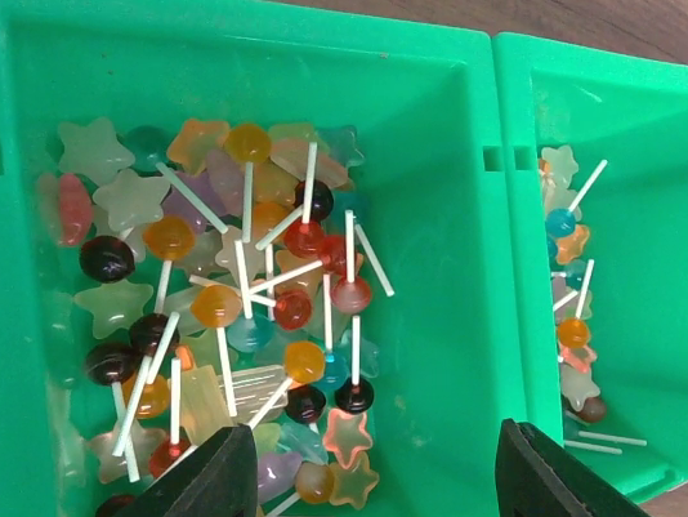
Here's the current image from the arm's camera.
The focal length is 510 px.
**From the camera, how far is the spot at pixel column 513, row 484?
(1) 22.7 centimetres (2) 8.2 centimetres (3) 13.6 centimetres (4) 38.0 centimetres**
2

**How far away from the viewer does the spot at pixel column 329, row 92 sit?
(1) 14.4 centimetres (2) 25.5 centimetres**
1

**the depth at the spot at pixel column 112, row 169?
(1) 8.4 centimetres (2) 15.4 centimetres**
2

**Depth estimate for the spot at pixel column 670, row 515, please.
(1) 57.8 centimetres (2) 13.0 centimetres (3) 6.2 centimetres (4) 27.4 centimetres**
4

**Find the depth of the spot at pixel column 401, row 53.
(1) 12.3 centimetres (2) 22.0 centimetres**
1

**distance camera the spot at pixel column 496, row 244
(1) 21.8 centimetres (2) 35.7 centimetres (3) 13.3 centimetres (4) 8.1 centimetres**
3

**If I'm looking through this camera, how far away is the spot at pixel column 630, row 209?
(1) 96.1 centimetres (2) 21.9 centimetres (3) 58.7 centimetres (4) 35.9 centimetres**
2

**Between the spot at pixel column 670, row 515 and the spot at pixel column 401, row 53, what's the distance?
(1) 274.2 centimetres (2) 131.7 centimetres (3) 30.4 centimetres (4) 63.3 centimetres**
3

